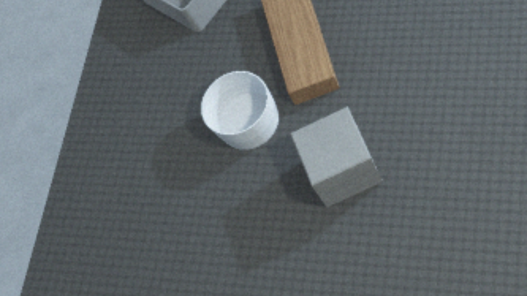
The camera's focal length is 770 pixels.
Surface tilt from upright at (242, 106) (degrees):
90
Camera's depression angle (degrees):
59
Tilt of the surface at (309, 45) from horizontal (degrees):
0
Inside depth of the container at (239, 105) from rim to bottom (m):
0.037
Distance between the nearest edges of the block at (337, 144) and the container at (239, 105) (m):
0.042
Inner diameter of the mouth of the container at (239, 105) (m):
0.064
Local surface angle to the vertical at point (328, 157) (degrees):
90
